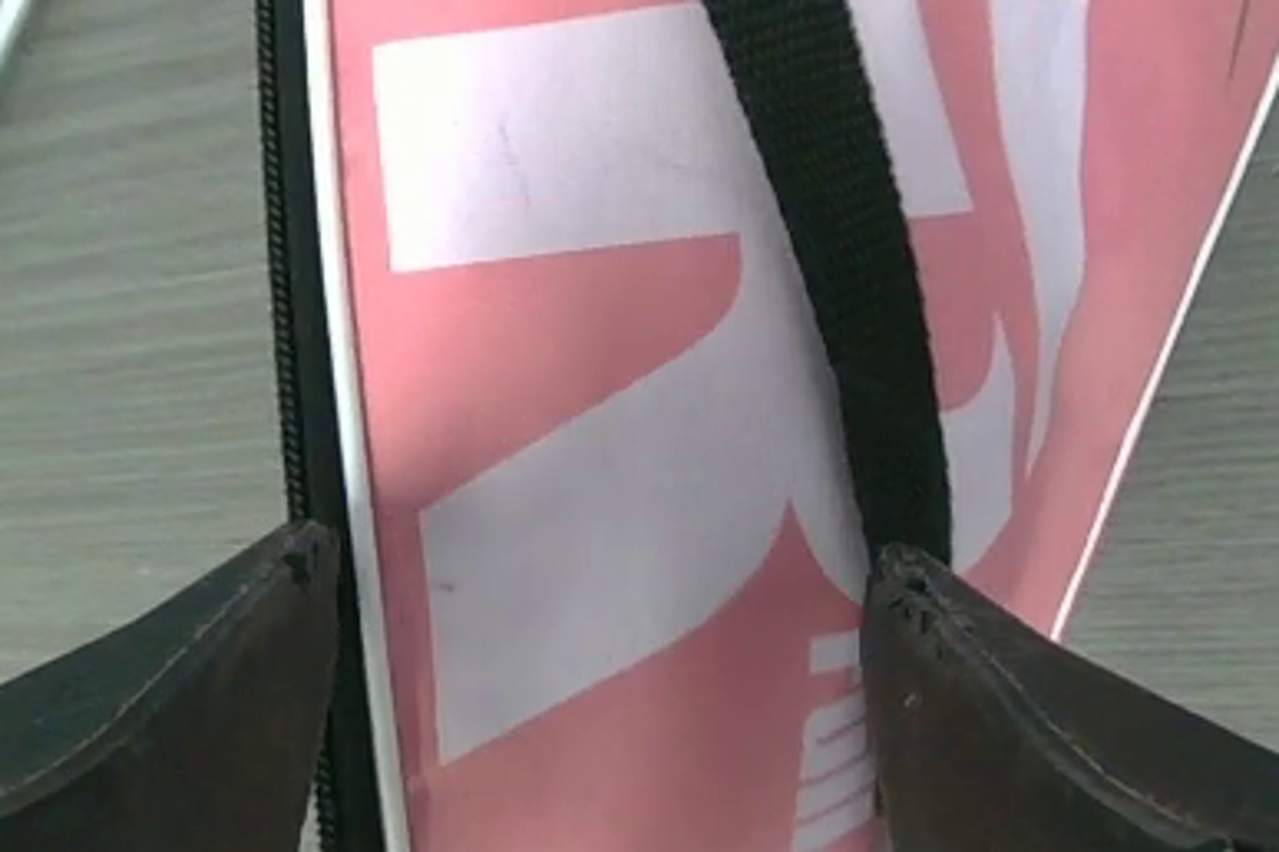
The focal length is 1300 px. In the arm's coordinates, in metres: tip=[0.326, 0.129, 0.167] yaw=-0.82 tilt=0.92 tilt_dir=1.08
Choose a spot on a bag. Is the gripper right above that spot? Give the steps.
Bag: pixel (646, 348)
Going straight down, the gripper lands at: (592, 570)
Gap right in the picture ≈ 0.006 m
Gap up in the picture ≈ 0.025 m
Picture right, in the arm's axes = (cos(yaw), sin(yaw)) = (cos(-0.82), sin(-0.82)) = (0.682, -0.731)
Picture up, in the arm's axes = (-sin(yaw), cos(yaw)) = (0.731, 0.682)
Move = gap right · picture right + gap up · picture up = 0.006 · (0.682, -0.731) + 0.025 · (0.731, 0.682) = (0.022, 0.013) m
Goal = tip + move = (0.326, 0.129) + (0.022, 0.013) = (0.348, 0.142) m
Length of the move = √(0.022² + 0.013²) = 0.026 m
Lined up (within 0.02 m)? 0.026 ≥ 0.02, so no
